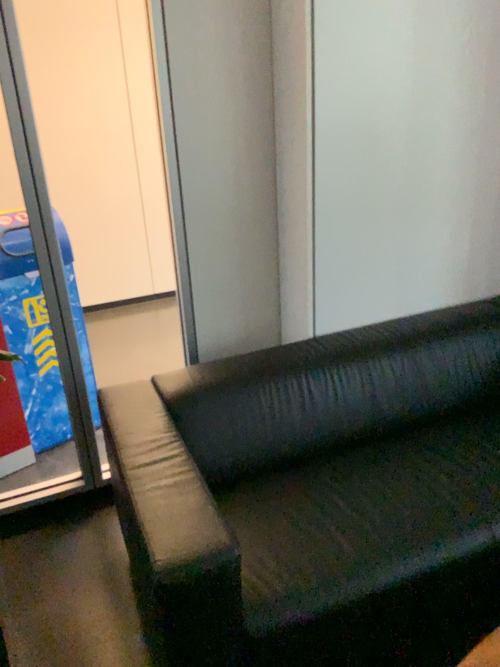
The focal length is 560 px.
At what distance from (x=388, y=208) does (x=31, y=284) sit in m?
1.49

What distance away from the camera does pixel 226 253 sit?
2123mm

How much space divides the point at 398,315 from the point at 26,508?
1.64 metres

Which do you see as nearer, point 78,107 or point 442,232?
point 442,232

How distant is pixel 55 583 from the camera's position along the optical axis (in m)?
1.90

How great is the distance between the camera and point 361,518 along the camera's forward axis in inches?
60.3

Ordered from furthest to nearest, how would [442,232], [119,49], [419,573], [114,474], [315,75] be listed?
1. [119,49]
2. [442,232]
3. [315,75]
4. [114,474]
5. [419,573]

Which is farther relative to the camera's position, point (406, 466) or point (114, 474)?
point (406, 466)

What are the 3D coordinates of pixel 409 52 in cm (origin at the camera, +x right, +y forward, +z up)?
(53, 184, 90)

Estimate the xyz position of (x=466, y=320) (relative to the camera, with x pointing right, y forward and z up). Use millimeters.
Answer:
(868, 2232, 23)

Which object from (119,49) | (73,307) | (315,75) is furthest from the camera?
(119,49)

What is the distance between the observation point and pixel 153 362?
137 inches

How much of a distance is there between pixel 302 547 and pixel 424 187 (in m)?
1.34

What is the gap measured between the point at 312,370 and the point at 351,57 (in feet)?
3.32

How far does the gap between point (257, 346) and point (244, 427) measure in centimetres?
59

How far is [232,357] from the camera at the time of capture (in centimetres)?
222

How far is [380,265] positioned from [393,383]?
45 cm

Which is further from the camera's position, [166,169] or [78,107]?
[78,107]

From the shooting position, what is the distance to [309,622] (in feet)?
4.32

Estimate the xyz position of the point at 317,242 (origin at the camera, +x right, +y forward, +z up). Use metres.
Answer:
(0.24, 1.98, 0.30)

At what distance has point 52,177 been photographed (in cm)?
383

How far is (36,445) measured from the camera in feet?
8.38

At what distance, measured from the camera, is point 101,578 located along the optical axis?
75.2 inches
